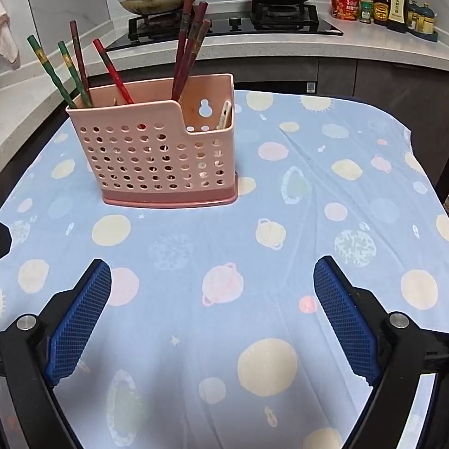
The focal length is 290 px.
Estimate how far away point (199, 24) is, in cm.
25.0
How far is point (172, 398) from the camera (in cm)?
19.3
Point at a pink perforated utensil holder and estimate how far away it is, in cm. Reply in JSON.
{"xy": [158, 152], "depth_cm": 30.6}
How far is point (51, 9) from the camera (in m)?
0.704
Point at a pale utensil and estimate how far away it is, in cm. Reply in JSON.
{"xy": [225, 116], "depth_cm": 32.7}
